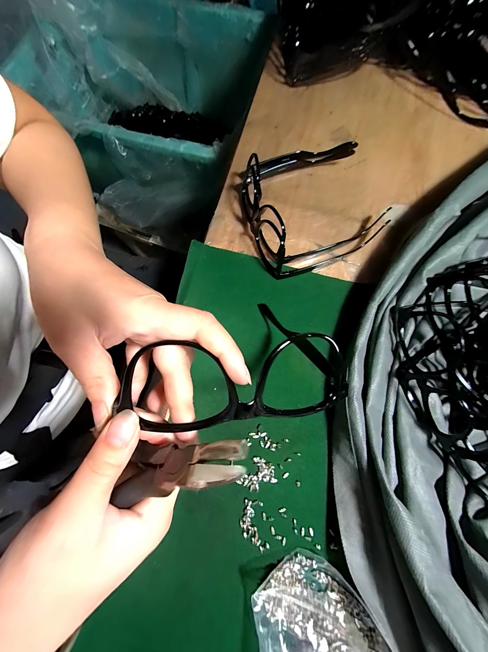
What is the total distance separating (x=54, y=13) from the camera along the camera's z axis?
569 millimetres

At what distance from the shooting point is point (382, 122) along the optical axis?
1.168ft

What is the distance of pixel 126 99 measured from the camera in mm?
775

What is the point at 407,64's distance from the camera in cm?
37.1

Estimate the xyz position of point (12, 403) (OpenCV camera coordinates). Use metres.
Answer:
(-0.235, 0.078, 0.234)

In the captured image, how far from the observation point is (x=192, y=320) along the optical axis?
124mm

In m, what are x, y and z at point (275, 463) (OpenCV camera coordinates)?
(0.031, 0.140, 0.247)

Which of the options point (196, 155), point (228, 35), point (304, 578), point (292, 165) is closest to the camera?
point (304, 578)

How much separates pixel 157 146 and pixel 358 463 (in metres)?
0.637

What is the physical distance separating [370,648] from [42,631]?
0.259 meters

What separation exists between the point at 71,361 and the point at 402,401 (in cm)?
28.5

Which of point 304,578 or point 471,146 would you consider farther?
point 471,146

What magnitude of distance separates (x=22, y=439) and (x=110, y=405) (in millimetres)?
240

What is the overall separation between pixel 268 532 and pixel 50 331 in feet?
0.841

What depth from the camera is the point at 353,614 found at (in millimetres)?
215

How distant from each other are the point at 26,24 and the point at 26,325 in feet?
2.898

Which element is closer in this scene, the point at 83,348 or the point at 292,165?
the point at 83,348

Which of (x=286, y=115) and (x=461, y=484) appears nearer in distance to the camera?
(x=461, y=484)

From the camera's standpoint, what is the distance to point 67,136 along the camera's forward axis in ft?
0.726

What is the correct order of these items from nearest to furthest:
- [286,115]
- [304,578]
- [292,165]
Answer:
[304,578]
[292,165]
[286,115]

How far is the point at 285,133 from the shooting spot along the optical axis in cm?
35.1

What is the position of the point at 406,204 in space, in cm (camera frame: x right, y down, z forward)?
(21.9, -16.5, 32.6)

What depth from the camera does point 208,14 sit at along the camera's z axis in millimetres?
571
